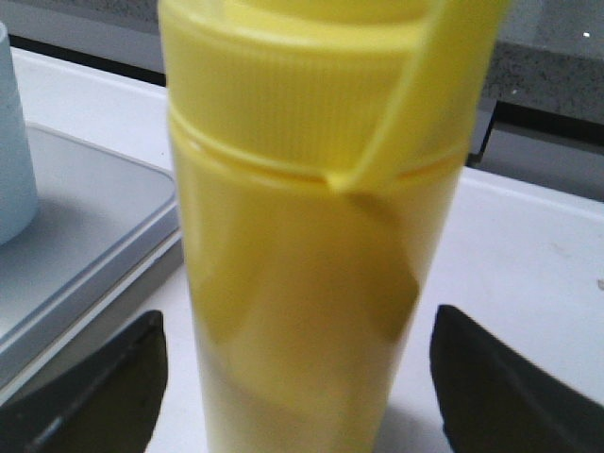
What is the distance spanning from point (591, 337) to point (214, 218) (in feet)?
0.751

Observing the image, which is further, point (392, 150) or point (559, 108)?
point (559, 108)

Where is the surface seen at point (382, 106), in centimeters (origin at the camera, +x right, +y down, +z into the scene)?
(1.4, -1.8, 7.8)

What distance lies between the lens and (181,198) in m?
0.097

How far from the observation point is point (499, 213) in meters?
0.315

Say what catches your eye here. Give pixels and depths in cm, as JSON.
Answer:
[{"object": "bottle", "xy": [311, 237], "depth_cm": 8.5}]

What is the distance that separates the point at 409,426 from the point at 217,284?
0.438ft

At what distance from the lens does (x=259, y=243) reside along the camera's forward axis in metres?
0.087

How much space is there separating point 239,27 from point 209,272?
51 mm

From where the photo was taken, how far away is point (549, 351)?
228mm

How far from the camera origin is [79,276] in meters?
0.202

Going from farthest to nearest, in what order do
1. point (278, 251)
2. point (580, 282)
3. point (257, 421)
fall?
point (580, 282) → point (257, 421) → point (278, 251)

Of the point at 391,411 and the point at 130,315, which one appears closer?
the point at 391,411

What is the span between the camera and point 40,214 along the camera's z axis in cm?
22.7

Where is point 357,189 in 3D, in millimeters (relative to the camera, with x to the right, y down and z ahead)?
(10, -5, 82)

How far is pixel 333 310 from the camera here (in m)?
0.097

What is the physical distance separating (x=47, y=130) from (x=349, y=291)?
264 millimetres

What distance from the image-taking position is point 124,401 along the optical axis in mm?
88
